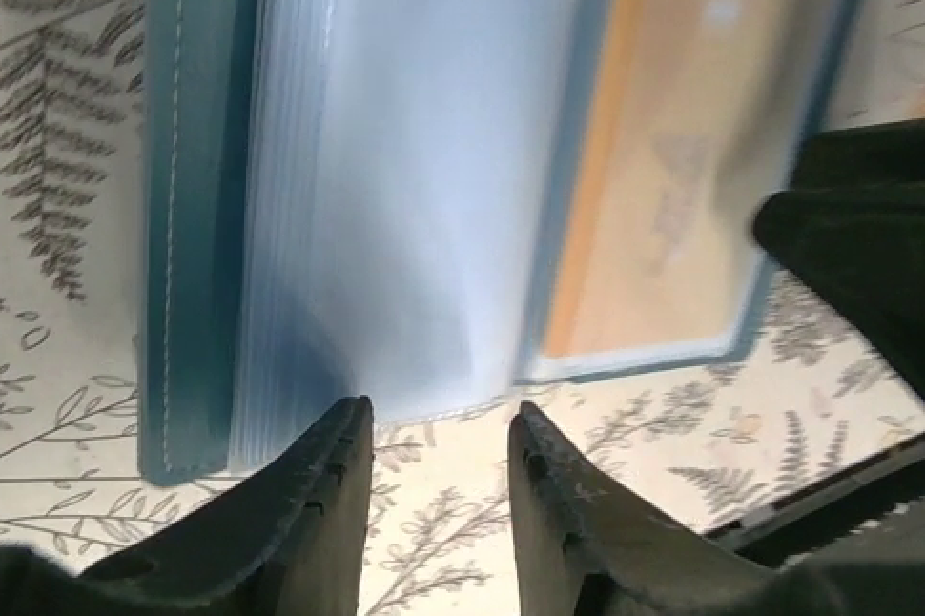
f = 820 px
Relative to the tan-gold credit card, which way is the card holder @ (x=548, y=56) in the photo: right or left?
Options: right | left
left
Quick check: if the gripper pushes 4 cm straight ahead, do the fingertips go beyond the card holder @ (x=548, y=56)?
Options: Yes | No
No
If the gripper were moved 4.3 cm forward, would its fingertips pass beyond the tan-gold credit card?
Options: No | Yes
No
